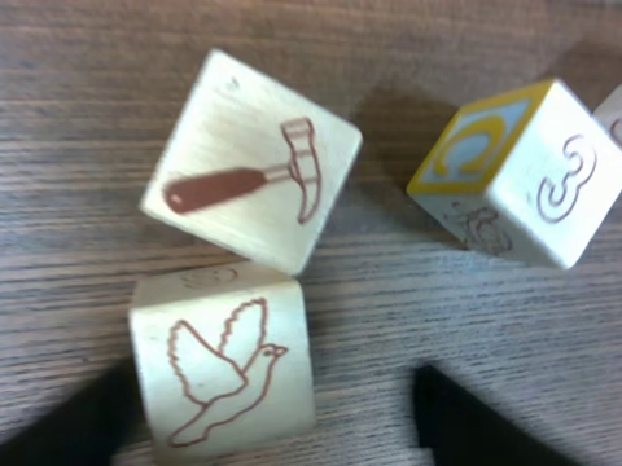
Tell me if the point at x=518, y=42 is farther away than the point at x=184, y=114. yes
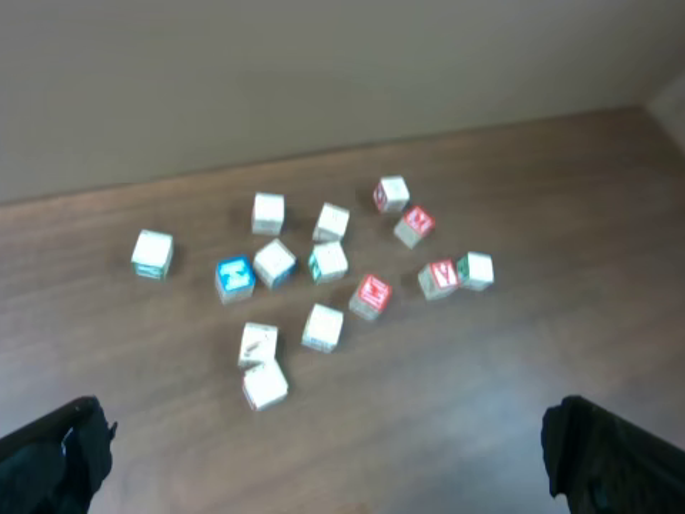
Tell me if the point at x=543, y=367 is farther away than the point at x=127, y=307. yes
